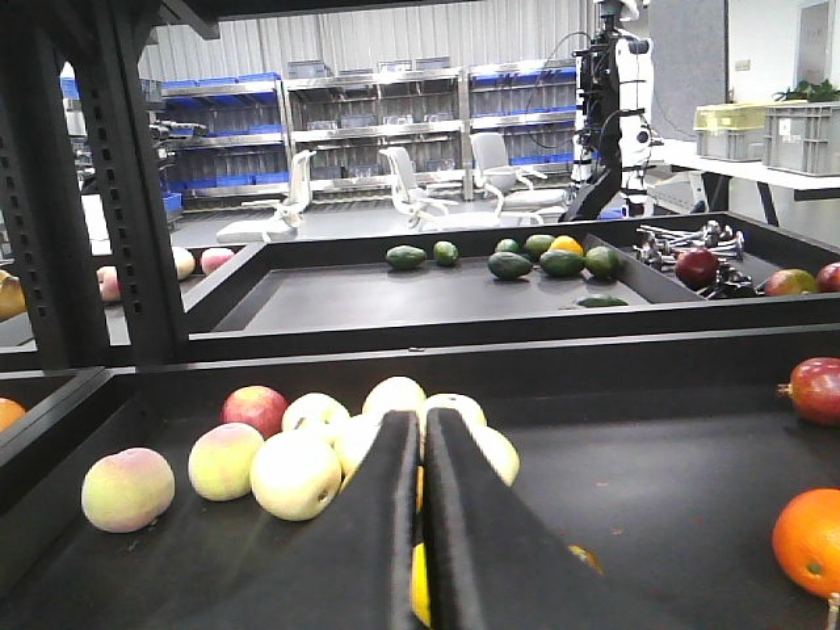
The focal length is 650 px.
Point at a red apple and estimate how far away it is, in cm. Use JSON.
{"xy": [698, 265], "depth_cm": 122.3}
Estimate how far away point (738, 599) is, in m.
0.492
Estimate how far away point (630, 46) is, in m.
2.236
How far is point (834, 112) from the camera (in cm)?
209.3
